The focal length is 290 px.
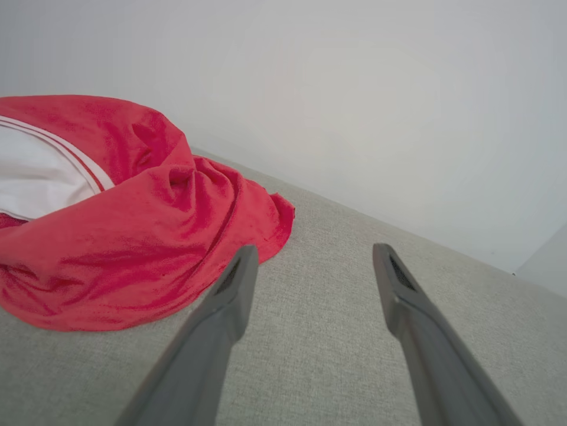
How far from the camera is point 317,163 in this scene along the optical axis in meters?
0.57

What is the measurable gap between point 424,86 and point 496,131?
185 mm

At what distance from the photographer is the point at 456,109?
0.49 meters

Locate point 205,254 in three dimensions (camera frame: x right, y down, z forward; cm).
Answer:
(-5.8, 3.1, 23.0)

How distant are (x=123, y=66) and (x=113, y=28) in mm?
55

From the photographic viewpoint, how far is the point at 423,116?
0.51 meters

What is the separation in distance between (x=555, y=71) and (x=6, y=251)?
0.75 meters

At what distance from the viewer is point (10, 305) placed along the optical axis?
181 millimetres

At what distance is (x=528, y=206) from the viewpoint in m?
0.61

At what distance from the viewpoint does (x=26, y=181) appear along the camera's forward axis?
0.21 m

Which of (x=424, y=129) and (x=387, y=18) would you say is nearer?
(x=387, y=18)

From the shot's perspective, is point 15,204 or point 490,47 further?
point 490,47

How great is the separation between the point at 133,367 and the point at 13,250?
0.09m

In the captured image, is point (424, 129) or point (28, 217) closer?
point (28, 217)

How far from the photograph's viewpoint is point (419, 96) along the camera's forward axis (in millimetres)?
485

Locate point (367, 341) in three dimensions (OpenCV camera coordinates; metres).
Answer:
(0.062, 0.096, 0.212)

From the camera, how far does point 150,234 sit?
0.655 ft

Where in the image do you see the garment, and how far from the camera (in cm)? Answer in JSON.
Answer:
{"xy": [120, 236], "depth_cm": 19.0}
